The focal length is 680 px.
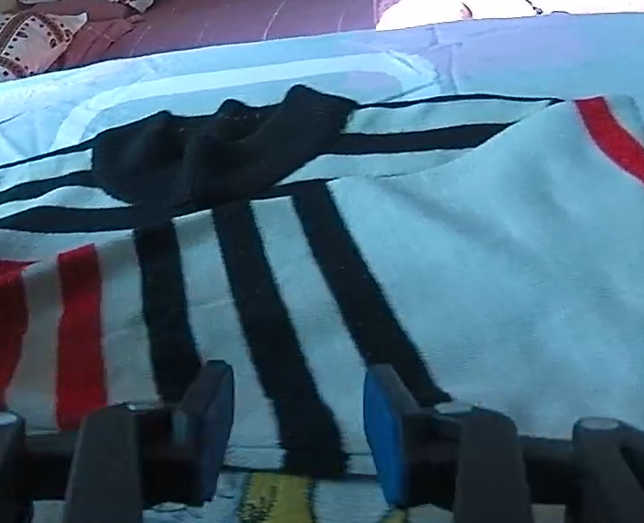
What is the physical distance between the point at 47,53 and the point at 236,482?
122.6 centimetres

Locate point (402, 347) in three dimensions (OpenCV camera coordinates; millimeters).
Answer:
(29, 31, 240)

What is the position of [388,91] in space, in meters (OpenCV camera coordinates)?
(0.040, -0.103, 0.402)

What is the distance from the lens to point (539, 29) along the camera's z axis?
17.42 inches

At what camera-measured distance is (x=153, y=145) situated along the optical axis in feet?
1.24

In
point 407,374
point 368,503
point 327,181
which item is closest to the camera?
point 368,503

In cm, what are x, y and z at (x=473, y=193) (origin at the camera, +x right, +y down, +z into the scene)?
(6.7, -2.9, 29.3)

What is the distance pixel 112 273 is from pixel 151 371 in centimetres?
6.6

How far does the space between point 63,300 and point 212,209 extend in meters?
0.08

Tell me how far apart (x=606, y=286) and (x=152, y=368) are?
0.562ft

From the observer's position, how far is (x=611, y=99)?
0.32 m

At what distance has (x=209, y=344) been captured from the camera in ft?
0.82

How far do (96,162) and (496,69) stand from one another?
250 millimetres

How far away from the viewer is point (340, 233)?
0.29 meters

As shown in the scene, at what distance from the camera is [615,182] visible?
0.28 meters

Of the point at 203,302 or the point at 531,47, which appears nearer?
the point at 203,302

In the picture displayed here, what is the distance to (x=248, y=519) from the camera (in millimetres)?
194

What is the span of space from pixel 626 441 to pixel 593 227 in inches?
7.60

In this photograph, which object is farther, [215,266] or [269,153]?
[269,153]

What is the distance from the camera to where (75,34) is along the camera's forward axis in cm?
132.8

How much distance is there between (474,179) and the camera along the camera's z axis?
30.2cm

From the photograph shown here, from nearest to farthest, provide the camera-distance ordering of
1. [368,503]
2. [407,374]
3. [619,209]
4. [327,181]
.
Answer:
[368,503], [407,374], [619,209], [327,181]

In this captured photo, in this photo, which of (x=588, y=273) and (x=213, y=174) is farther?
(x=213, y=174)
